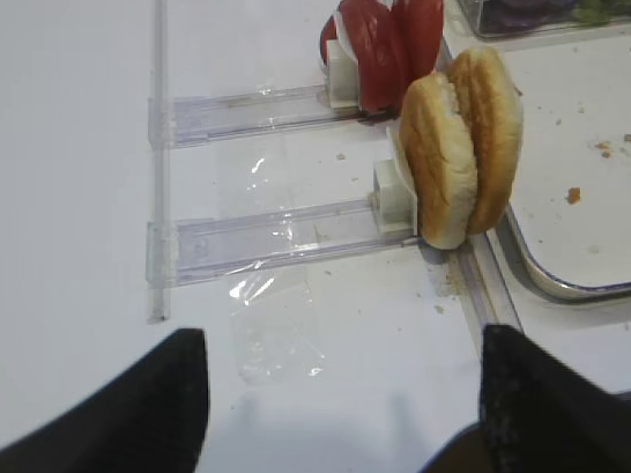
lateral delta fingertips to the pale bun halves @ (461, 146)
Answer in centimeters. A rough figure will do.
5 right
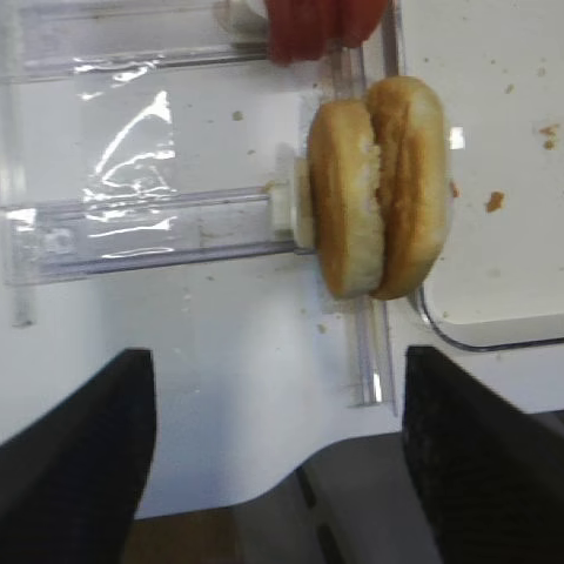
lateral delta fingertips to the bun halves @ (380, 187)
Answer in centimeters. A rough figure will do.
4 right
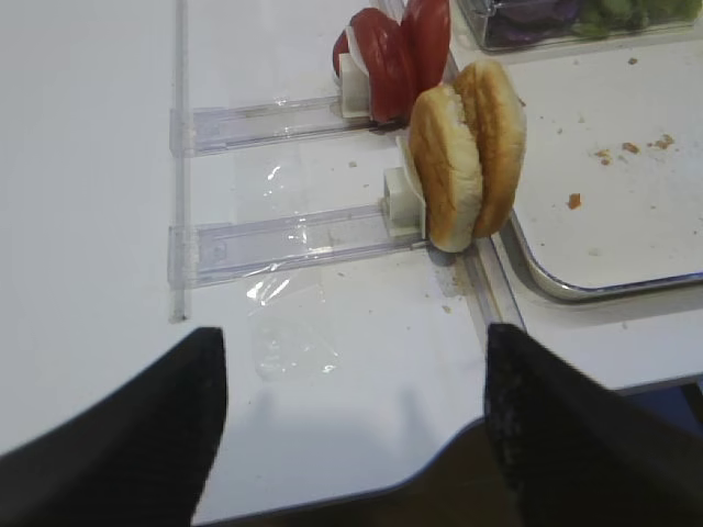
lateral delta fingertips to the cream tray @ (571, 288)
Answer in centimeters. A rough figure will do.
12 right
